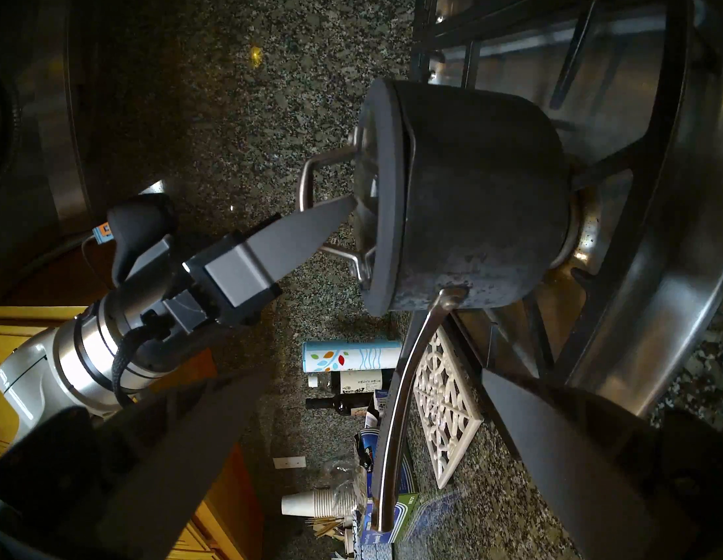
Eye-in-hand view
camera range to the small dark blue-grey speckled saucepan at (x=478, y=200): 15 cm
viewer distance to the spot at pixel (x=154, y=411): 7 cm
depth margin the spot at pixel (x=344, y=505) over the spot at pixel (x=248, y=288): 78 cm
the spot at pixel (x=660, y=386) depth (from camera): 13 cm
estimated 3D distance, the small dark blue-grey speckled saucepan at (x=478, y=200) to the spot at pixel (x=344, y=505): 110 cm
camera-to-spot at pixel (x=639, y=527) distance: 4 cm
